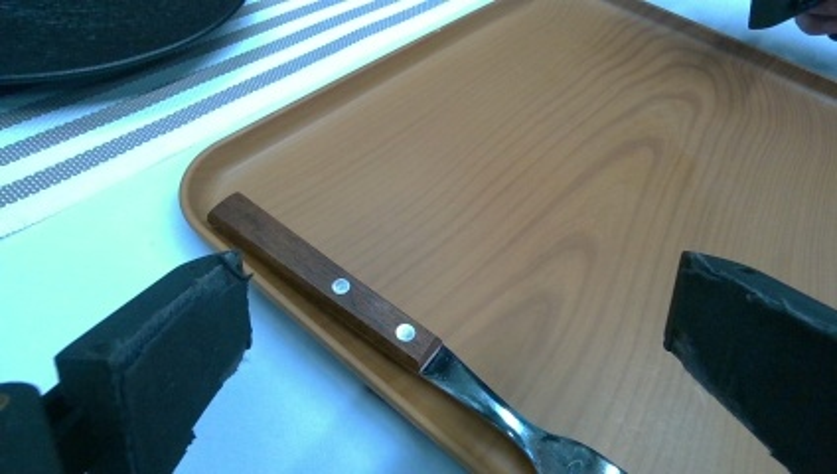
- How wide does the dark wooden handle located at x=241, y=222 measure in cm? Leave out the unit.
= 1.4
